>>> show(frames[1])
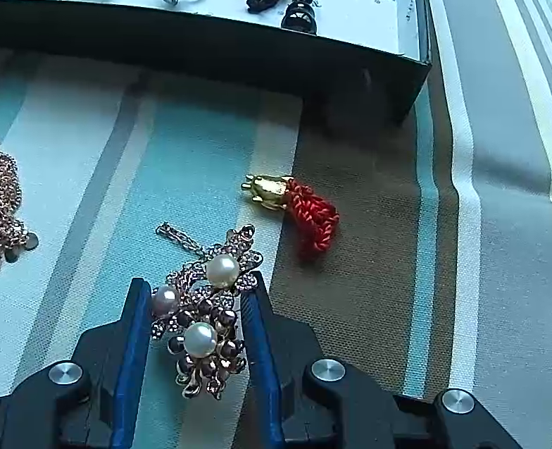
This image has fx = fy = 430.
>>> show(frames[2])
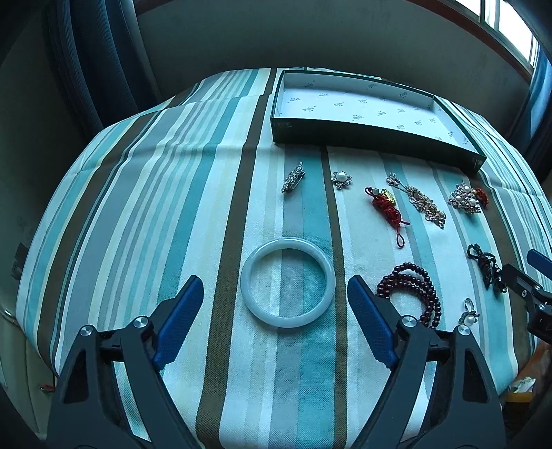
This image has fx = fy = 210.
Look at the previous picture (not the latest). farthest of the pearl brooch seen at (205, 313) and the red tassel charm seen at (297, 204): the red tassel charm
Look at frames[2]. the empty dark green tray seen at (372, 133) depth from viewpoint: 0.216 m
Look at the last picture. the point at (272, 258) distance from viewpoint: 0.171 m
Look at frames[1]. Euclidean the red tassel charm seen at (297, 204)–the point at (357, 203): 0.029 m
